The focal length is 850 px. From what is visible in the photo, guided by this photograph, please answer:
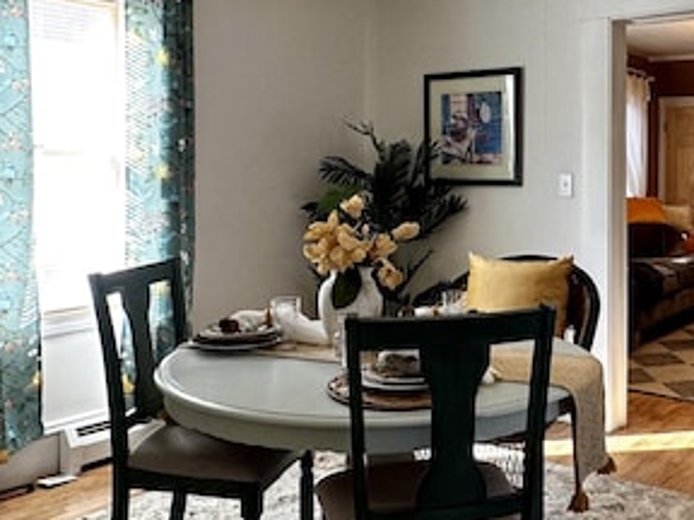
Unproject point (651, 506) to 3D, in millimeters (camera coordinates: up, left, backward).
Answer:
(-943, -1164, -3159)

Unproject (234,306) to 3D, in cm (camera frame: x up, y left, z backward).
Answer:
(-24, 56, -455)

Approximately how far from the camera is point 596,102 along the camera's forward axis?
4143mm

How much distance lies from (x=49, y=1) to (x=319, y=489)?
259 cm

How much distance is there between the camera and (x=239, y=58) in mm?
4449

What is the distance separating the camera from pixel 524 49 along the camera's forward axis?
4.46m

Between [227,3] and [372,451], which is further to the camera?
[227,3]

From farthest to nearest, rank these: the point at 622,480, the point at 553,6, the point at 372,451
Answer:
the point at 553,6 > the point at 622,480 > the point at 372,451

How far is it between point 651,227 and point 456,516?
5959 millimetres

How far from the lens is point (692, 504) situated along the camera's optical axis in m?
3.17

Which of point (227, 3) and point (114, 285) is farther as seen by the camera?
point (227, 3)

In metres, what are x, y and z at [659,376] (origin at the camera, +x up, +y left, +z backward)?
(-0.75, -1.99, -5.24)

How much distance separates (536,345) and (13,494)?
268cm

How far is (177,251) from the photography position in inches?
161

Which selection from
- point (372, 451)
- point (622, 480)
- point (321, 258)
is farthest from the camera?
point (622, 480)

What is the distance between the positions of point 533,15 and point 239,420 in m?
3.18

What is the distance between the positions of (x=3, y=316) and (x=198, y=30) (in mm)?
1642

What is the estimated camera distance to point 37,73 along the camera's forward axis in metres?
3.79

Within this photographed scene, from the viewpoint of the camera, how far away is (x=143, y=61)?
3958mm

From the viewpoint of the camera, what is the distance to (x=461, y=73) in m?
4.72

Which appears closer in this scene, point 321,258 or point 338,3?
point 321,258

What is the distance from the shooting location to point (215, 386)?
2.22 metres

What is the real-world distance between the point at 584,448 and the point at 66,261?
8.45ft
